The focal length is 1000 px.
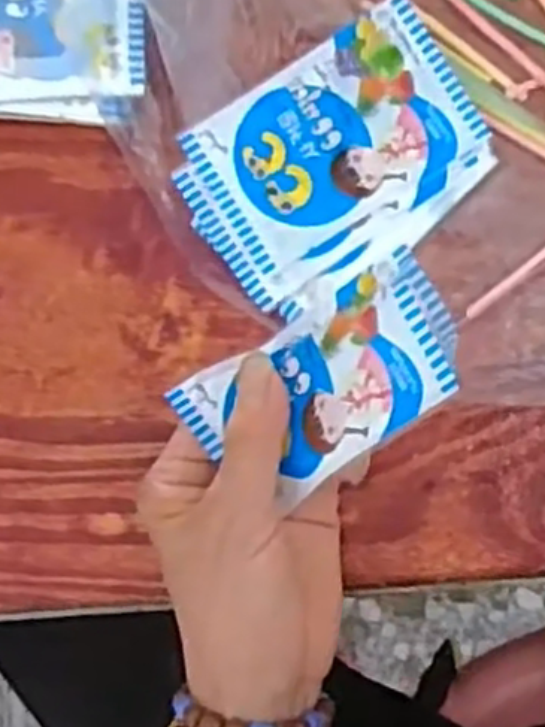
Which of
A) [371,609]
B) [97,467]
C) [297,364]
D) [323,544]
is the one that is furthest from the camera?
[371,609]

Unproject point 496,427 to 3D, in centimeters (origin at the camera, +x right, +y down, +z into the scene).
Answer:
(9.0, 2.6, 40.0)

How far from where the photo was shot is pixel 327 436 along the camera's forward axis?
1.103 feet

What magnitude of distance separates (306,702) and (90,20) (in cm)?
27.6

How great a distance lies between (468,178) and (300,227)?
0.069 metres

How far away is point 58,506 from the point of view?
1.403 ft

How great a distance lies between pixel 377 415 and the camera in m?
0.325

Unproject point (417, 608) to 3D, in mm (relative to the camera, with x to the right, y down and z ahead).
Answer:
(149, 251, 1018)

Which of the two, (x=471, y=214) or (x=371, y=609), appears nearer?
(x=471, y=214)

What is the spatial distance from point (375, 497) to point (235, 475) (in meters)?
0.086

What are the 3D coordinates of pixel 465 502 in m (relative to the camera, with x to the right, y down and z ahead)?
(0.078, 0.056, 0.401)

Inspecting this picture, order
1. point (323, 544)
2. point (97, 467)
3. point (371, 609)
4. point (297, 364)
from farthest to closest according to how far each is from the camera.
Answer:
1. point (371, 609)
2. point (97, 467)
3. point (323, 544)
4. point (297, 364)

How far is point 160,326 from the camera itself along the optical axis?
0.427m

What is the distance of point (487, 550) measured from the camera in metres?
0.399

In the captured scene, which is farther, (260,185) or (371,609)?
(371,609)

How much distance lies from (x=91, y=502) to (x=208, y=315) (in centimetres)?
9.3

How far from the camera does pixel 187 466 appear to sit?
36.8 centimetres

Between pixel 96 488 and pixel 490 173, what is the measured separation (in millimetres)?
209

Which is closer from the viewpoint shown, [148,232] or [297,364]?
[297,364]

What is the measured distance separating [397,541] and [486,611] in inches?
25.42

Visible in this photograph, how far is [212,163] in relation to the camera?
0.398 m

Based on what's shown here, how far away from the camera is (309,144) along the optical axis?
399mm

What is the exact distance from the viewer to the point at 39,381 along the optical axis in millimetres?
433
